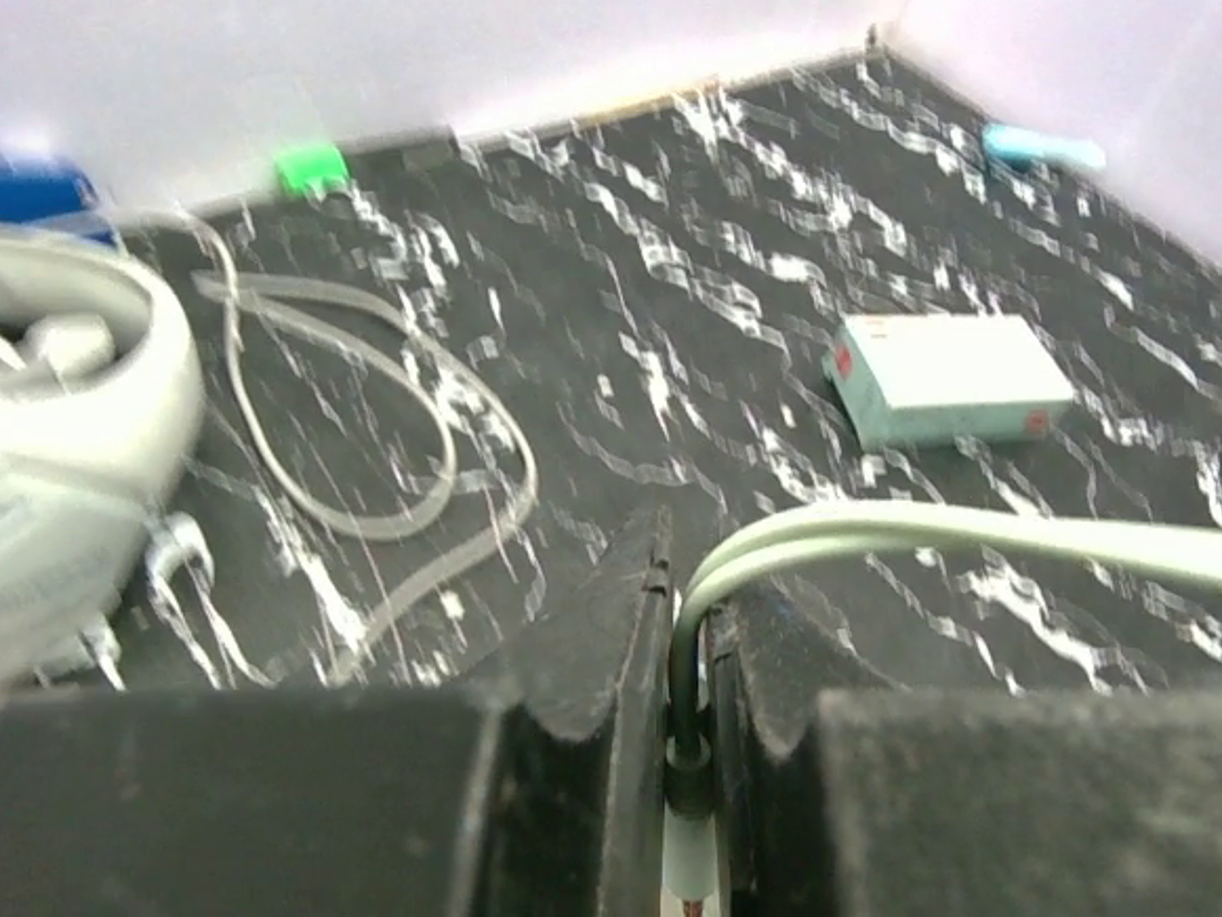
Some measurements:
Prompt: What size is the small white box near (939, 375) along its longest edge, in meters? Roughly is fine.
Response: 0.12 m

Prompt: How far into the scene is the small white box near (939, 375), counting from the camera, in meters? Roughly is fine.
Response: 0.45 m

